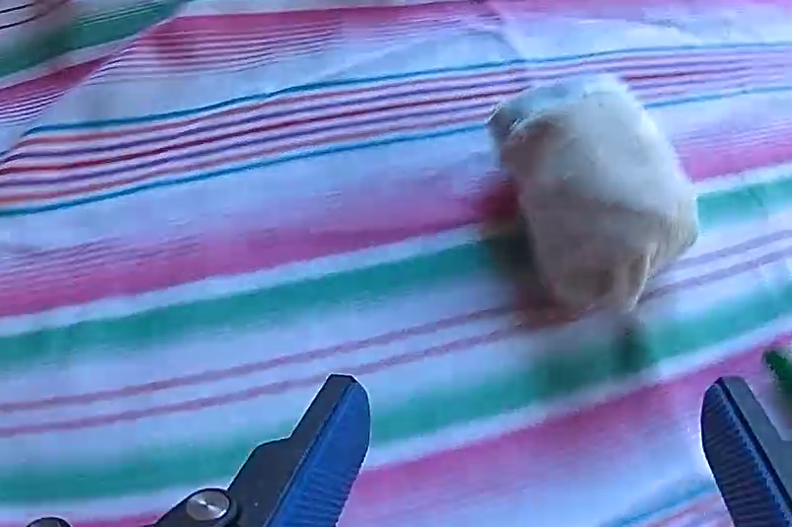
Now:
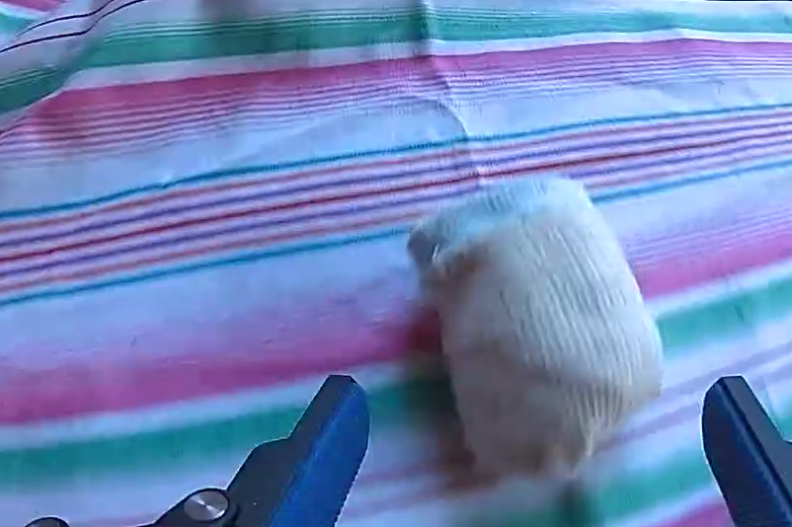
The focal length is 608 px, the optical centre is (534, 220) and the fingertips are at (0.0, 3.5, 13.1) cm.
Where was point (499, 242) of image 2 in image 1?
[566, 113]
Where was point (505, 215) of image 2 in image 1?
[568, 96]
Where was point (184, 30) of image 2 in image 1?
out of view
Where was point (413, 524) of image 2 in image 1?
[493, 358]
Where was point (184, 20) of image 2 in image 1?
out of view
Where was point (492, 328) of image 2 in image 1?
[564, 175]
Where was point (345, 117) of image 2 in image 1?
[419, 44]
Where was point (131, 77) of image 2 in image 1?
[236, 8]
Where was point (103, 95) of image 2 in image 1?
[210, 22]
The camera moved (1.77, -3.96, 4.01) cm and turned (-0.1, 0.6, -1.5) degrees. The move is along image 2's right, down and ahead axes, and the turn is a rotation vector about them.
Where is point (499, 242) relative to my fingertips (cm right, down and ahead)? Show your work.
Same point in image 1: (566, 113)
Lens distortion: small
With the camera's turn undone = (566, 113) rotated by (0.1, -0.6, 1.5) degrees = (562, 113)
Parallax in y = 113 - 242 = -129 px
Pixels from centre = 113 - 220 = -107 px
Depth = (focal length × move down - pixels from centre × move ahead) / parallax = (608 × (-3.96) - (-107) × 4.01) / (-129) = (-2407.68 - (-429.07)) / (-129) = -1978.61 / (-129) = 15.3 cm
Right of the camera = (x - centre x) × depth / focal length = (499 - 534) × 15.3 / 608 = -0.9 cm
Down from the camera = (y - centre y) × depth / focal length = (242 - 220) × 15.3 / 608 = 0.6 cm
From the fingertips = (right, down, depth) - fingertips = (-0.9, 0.6, 15.3) - (0.0, 3.5, 13.1) = (-0.9, -2.9, 2.2) cm
Would closing now pinch that exact spot? no
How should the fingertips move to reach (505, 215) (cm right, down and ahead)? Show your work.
Same point in image 1: (568, 96)
Lens distortion: small
With the camera's turn undone = (568, 96) rotated by (0.1, -0.6, 1.5) degrees = (565, 96)
Parallax in y = 96 - 215 = -119 px
Pixels from centre = 96 - 220 = -124 px
Depth = (focal length × move down - pixels from centre × move ahead) / parallax = (608 × (-3.96) - (-124) × 4.01) / (-119) = (-2407.68 - (-497.24)) / (-119) = -1910.44 / (-119) = 16.1 cm
Right of the camera = (x - centre x) × depth / focal length = (505 - 534) × 16.1 / 608 = -0.8 cm
Down from the camera = (y - centre y) × depth / focal length = (215 - 220) × 16.1 / 608 = -0.1 cm
From the fingertips = (right, down, depth) - fingertips = (-0.8, -0.1, 16.1) - (0.0, 3.5, 13.1) = (-0.8, -3.6, 3.0) cm
Would closing now pinch that exact spot? no
